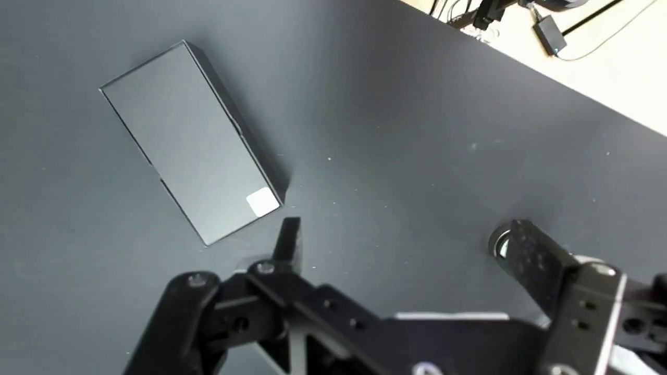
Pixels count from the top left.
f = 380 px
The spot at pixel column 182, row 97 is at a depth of 39cm.
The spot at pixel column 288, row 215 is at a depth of 51cm.
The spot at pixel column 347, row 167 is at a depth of 51cm.
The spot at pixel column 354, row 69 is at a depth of 48cm.
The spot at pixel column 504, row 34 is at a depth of 128cm.
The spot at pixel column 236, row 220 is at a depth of 43cm.
